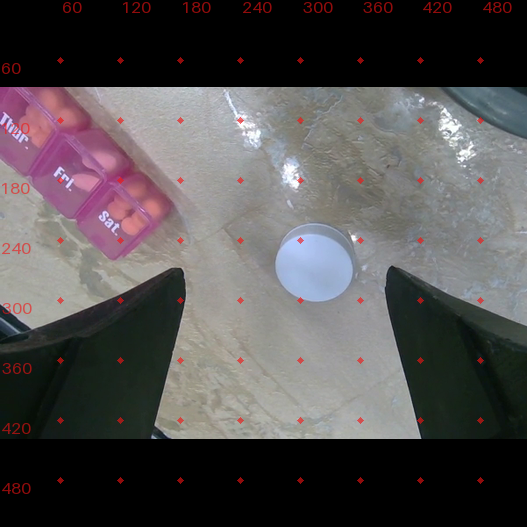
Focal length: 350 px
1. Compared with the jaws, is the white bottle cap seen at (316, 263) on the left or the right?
right
